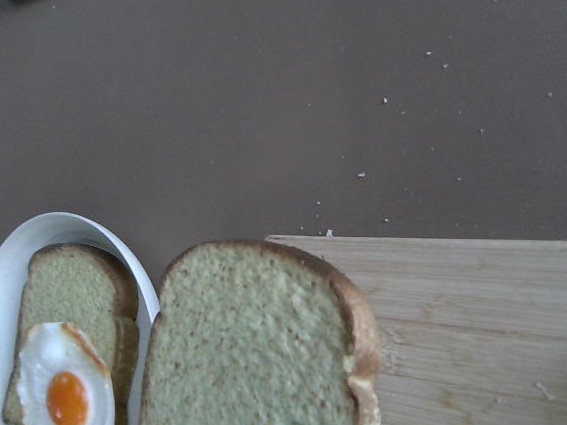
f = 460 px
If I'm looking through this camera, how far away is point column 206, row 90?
0.308 metres
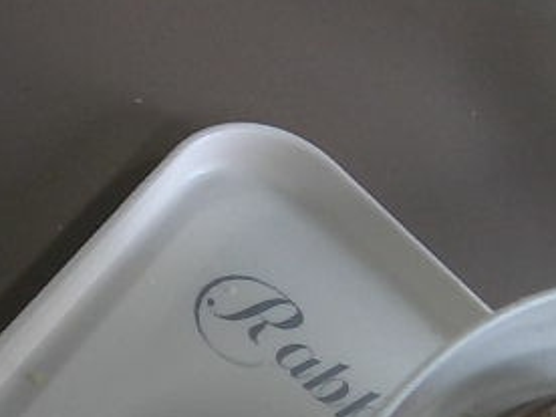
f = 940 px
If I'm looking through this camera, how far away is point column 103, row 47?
0.256 metres
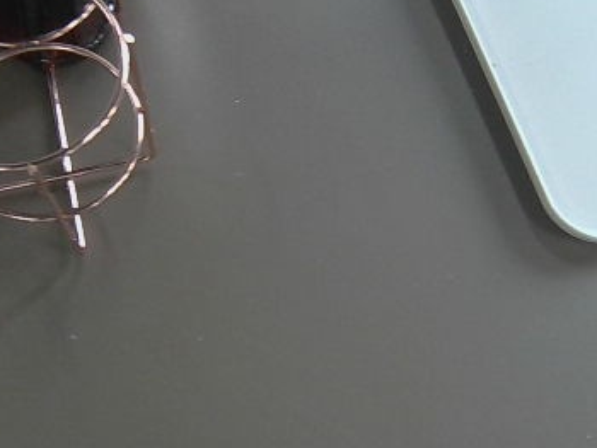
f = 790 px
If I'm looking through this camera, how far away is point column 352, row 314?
0.405 metres
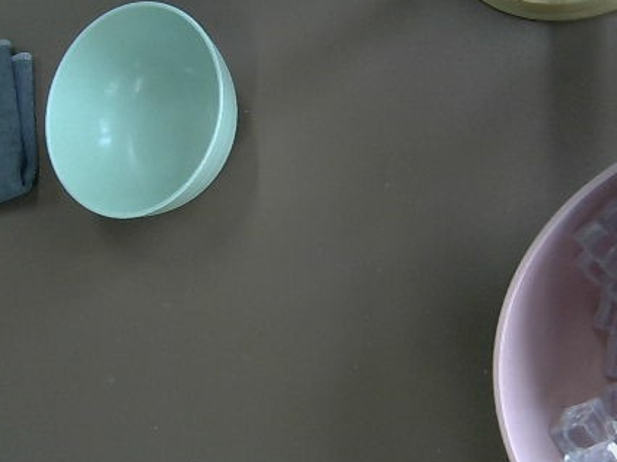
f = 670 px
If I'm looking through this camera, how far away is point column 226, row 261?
0.443 metres
